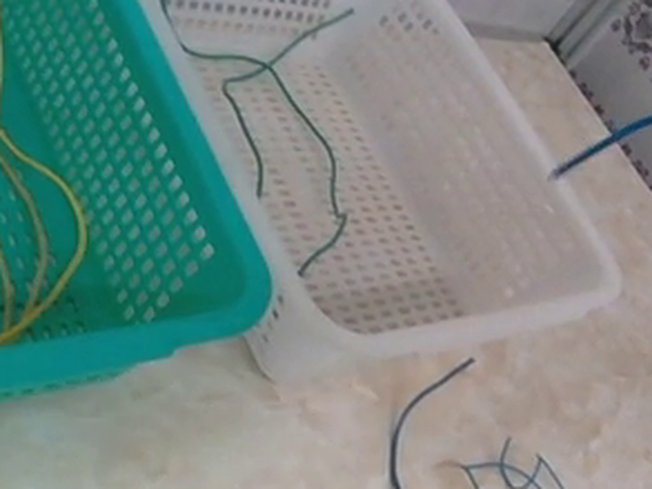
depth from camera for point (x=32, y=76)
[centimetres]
From the lens, point (x=32, y=76) is about 54.3 centimetres away.
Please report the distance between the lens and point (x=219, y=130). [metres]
From the lens, point (x=219, y=130) is about 0.460 metres away.
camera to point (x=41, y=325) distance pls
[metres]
Looking through the camera, point (x=41, y=325) is about 0.462 metres away.
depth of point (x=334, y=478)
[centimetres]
Point (x=334, y=478) appears at a camera distance of 49.1 centimetres.
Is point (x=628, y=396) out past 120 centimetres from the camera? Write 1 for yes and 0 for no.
0
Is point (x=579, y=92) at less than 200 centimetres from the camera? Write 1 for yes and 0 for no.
1
